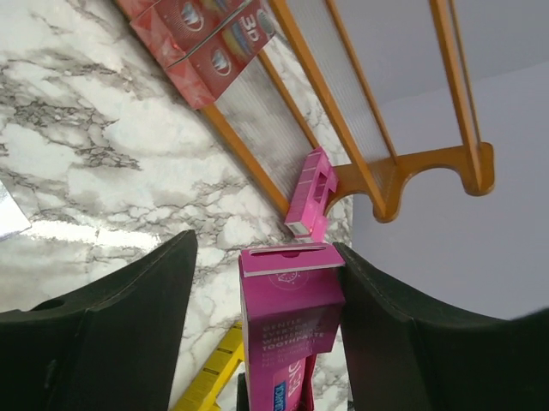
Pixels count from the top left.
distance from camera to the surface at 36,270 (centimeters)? Approximately 29 cm.
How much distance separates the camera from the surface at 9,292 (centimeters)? Approximately 28 cm.
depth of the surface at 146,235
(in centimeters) Approximately 38 cm.
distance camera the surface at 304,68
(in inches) Approximately 15 in.
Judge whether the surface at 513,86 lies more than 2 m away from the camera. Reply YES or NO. NO.
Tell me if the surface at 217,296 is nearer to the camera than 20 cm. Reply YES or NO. NO.
